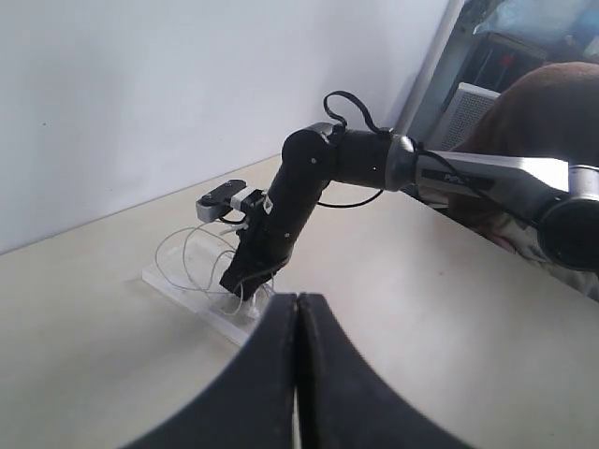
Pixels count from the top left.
[INFO] range to pixel x=479, y=363: 63 cm.
[INFO] pixel x=530, y=277 z distance from camera: 84 cm.
[INFO] lens-to-pixel x=27, y=331 distance: 50 cm.
[INFO] pixel x=546, y=301 camera depth: 79 cm.
